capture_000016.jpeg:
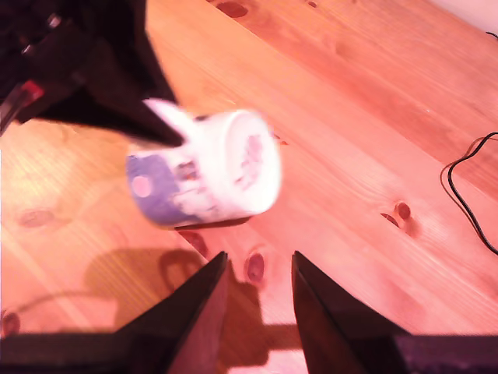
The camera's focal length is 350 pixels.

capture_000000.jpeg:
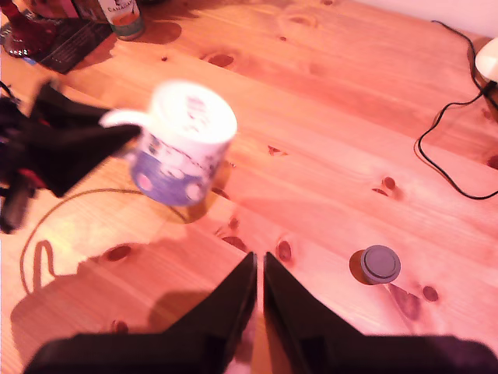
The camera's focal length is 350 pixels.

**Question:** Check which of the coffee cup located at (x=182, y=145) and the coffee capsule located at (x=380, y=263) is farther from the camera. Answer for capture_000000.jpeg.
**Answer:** coffee capsule

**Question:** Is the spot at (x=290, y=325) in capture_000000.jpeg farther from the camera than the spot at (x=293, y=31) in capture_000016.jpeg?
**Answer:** No.

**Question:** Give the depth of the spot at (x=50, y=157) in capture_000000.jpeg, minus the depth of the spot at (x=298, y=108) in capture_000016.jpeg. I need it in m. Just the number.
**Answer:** -0.112

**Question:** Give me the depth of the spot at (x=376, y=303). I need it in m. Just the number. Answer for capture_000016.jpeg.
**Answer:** 0.293

